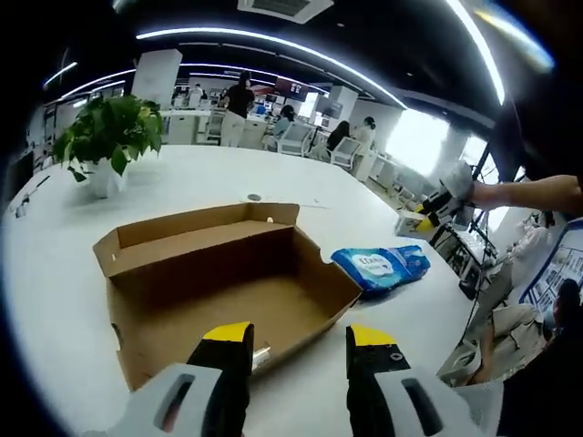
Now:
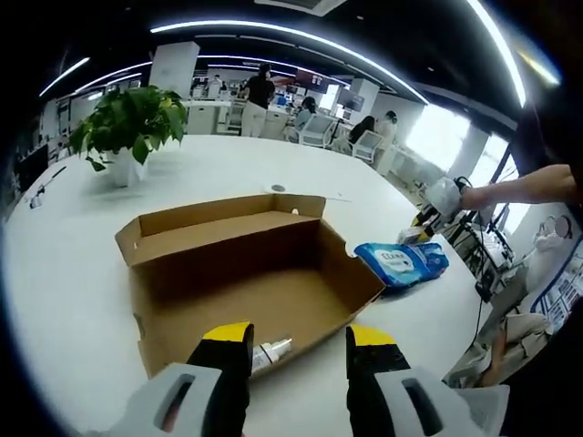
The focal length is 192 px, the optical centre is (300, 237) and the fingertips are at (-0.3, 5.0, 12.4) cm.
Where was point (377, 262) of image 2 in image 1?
[355, 267]
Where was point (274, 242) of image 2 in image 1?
[249, 250]
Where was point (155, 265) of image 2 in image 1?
[133, 276]
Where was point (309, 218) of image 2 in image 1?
[283, 225]
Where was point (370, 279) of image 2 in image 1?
[347, 285]
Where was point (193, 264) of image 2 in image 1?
[170, 274]
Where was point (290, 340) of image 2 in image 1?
[268, 348]
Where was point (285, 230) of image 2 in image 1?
[260, 238]
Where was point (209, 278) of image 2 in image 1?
[187, 287]
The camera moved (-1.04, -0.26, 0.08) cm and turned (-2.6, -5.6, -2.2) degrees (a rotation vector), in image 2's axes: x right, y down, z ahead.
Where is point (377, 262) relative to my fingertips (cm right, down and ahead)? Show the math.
Match in image 1: (355, 267)
Lens distortion: small
With the camera's turn undone = (355, 267) rotated by (2.6, 5.6, 2.2) degrees = (374, 261)
Parallax in x = 374 - 377 = -3 px, too small to triangulate
Depth by eye ~ 33.8 cm
Right of the camera ~ 14.5 cm
Down from the camera ~ 4.8 cm
From the fingertips = (right, down, depth) - fingertips = (14.5, 4.8, 33.8) - (-0.3, 5.0, 12.4) = (14.8, -0.2, 21.4) cm
If I closed now, would that point be between the fingertips? no
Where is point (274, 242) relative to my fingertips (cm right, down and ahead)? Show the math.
Match in image 1: (249, 250)
Lens distortion: small
With the camera's turn undone = (249, 250) rotated by (2.6, 5.6, 2.2) degrees = (268, 240)
Parallax in x = 268 - 274 = -6 px, too small to triangulate
Depth by eye ~ 28.3 cm
Right of the camera = (x - centre x) * depth / focal length = (274 - 300) * 28.3 / 192 = -3.8 cm
Down from the camera = (y - centre y) * depth / focal length = (242 - 237) * 28.3 / 192 = 0.7 cm
From the fingertips = (right, down, depth) - fingertips = (-3.8, 0.7, 28.3) - (-0.3, 5.0, 12.4) = (-3.5, -4.3, 15.9) cm
If I closed now, would that point be between the fingertips? no
